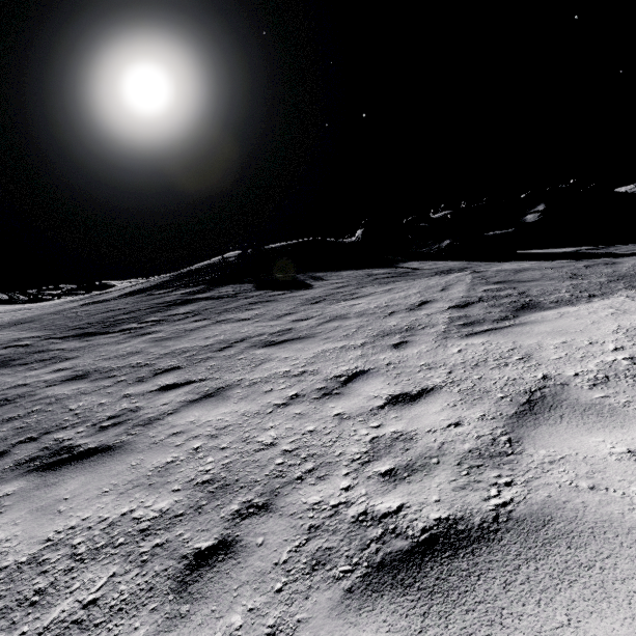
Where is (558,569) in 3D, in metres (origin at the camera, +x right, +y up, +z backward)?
(1.03, -1.08, -1.42)

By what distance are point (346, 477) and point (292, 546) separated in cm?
64

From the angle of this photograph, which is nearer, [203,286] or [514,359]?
[514,359]

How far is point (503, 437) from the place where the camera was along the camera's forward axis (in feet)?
8.17

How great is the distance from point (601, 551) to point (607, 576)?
0.12 meters

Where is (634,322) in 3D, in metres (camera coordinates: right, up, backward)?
(3.78, -0.05, -3.94)

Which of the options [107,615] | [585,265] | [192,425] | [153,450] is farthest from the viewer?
[585,265]

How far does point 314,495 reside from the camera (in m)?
2.40

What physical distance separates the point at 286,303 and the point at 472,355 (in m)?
8.23

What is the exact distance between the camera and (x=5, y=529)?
9.28ft

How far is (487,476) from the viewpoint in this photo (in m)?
2.11

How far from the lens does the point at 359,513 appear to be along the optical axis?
83.2 inches

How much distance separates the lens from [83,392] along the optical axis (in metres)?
6.10

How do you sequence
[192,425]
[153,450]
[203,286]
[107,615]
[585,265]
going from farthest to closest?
[203,286] → [585,265] → [192,425] → [153,450] → [107,615]

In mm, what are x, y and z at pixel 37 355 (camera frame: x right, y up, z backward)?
(-8053, -1084, -9587)

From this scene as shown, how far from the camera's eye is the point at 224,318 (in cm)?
1102

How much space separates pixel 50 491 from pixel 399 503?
3410mm

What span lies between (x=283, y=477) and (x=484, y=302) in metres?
5.95

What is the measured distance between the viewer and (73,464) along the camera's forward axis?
3.73 metres

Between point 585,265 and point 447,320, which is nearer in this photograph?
point 447,320

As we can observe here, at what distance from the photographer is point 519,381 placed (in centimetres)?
327

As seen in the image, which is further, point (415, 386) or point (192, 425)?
point (192, 425)

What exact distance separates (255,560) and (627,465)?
7.27 ft
